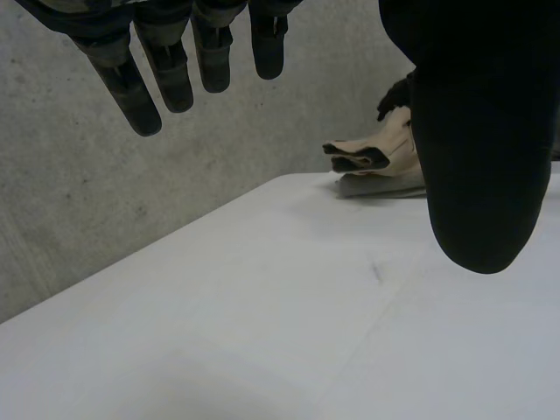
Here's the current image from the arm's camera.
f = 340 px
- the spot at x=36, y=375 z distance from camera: 386 mm
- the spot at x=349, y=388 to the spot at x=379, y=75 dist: 1422 mm
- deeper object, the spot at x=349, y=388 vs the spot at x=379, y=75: the spot at x=379, y=75
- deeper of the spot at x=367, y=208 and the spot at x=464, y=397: the spot at x=367, y=208
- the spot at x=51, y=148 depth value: 589 mm
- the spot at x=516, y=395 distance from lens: 231 mm
